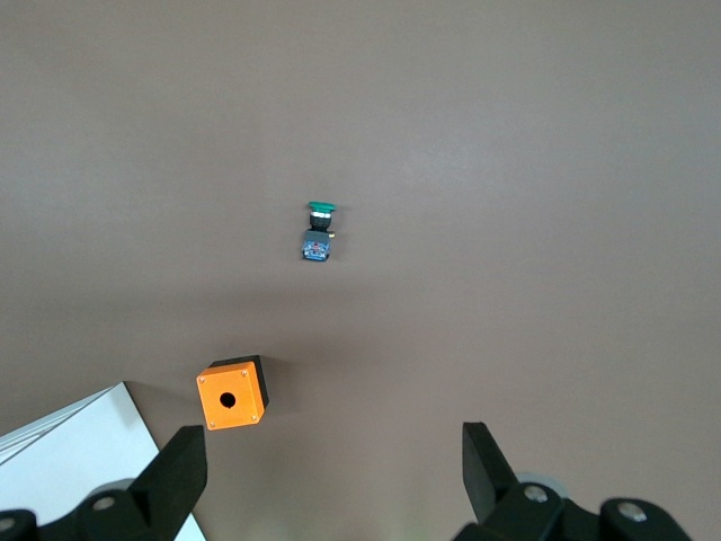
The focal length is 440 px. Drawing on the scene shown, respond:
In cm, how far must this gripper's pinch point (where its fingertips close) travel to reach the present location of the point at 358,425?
52.0

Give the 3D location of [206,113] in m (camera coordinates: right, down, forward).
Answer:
(-0.215, -0.219, 0.598)

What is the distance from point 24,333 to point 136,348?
170 mm

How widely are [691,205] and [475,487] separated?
649mm

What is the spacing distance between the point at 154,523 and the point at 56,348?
0.668 m

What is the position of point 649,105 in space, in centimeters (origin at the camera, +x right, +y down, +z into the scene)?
(38.8, -22.6, 58.4)

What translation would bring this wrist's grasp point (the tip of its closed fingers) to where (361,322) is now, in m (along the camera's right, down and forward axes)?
(0.008, 0.014, 0.469)

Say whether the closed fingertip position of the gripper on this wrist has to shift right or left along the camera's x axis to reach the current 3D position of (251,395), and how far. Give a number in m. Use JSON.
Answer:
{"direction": "left", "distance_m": 0.139}

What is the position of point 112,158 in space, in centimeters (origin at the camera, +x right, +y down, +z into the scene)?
(-35.3, -16.0, 60.9)

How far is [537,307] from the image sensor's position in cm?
62.5

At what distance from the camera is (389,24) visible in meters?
0.577

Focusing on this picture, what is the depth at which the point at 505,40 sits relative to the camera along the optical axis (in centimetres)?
57.6

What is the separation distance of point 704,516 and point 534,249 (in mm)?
496

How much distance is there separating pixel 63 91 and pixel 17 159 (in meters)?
0.118

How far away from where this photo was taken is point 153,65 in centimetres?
59.0

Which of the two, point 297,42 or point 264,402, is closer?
point 297,42

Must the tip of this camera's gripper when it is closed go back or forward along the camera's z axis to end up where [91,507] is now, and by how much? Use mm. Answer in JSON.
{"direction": "back", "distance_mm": 62}

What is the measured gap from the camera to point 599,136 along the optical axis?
0.591 m

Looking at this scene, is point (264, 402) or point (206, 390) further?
point (264, 402)

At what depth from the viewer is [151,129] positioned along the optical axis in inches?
23.70

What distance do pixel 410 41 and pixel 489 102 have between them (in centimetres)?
13.3

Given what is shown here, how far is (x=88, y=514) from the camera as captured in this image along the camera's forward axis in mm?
100

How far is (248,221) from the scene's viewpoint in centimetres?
61.7

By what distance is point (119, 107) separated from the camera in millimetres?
599
